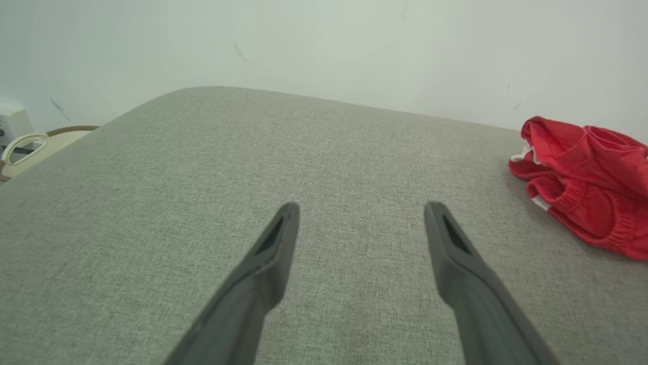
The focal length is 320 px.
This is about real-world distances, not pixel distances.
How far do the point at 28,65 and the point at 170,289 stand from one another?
0.81 m

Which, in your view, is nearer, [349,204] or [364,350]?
[364,350]

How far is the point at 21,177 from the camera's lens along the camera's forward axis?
0.934 feet

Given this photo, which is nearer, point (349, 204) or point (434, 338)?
point (434, 338)

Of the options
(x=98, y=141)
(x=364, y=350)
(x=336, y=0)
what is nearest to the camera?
(x=364, y=350)

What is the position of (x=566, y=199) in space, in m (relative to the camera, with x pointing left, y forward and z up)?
(-0.184, 0.219, -0.013)

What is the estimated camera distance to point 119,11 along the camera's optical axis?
2.006ft

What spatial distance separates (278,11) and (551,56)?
0.51m

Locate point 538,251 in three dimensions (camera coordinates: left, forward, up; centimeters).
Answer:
(-16.3, 22.2, -5.3)

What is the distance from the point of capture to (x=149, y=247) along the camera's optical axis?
214mm

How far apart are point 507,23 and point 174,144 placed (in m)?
0.56

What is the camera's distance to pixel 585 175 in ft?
0.73

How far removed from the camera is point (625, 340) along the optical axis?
0.17 metres

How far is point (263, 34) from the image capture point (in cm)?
59.2

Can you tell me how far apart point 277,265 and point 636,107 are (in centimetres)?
79.7

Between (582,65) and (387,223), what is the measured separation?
22.55 inches

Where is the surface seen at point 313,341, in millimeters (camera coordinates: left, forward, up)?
(6, 170, -86)

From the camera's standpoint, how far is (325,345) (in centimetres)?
16.8

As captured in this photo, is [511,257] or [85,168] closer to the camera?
[511,257]

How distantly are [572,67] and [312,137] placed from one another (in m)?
0.54

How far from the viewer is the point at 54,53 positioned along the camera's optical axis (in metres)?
0.67

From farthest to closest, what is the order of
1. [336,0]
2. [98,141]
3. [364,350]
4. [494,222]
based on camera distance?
[336,0], [98,141], [494,222], [364,350]

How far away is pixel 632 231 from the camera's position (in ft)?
0.67
